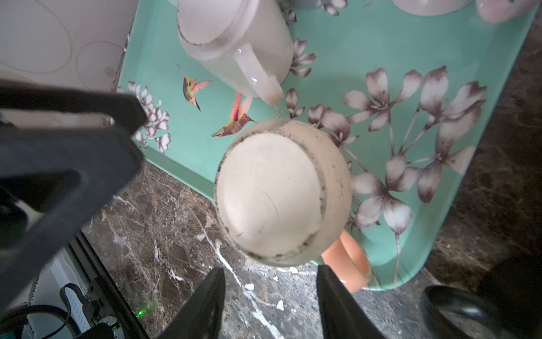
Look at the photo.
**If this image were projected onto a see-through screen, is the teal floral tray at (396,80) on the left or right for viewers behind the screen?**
left

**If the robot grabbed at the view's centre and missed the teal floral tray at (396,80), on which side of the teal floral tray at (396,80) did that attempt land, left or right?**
left

